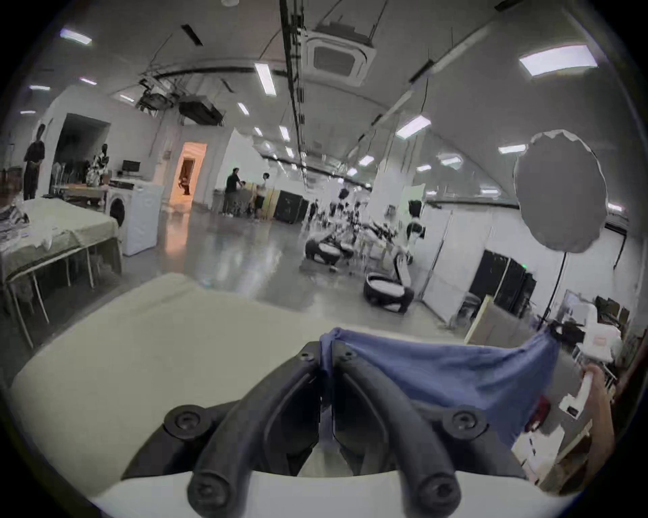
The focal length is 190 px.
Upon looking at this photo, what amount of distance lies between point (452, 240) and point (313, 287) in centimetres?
243.9

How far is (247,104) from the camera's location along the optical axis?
17.681ft

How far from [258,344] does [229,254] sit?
2.470 metres

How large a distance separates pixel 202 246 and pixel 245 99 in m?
6.578

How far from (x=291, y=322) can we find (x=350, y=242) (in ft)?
14.842

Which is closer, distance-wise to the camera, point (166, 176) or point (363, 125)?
point (166, 176)

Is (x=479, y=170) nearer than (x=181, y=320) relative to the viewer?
No

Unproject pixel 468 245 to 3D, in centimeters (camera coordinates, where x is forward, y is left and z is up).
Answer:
(240.0, -220.4, 22.7)

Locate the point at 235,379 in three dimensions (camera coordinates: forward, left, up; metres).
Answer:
(0.452, 0.259, -0.351)

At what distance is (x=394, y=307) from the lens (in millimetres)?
2455

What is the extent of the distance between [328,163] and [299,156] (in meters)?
1.403

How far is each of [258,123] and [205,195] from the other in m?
3.398

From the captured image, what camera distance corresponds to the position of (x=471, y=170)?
6.026 metres

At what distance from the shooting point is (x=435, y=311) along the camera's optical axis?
2773 millimetres

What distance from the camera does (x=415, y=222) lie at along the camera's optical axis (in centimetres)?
227.2

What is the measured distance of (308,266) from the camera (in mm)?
3420

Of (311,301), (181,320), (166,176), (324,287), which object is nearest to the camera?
(181,320)

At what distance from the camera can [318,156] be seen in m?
7.755

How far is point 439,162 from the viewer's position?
21.047 ft

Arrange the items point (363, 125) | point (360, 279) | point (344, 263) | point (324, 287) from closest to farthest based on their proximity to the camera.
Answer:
1. point (324, 287)
2. point (360, 279)
3. point (344, 263)
4. point (363, 125)

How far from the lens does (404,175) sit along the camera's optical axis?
5377 mm

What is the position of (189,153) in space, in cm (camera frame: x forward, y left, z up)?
(535.0, 507.1, 401.6)

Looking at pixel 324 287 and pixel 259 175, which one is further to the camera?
pixel 259 175
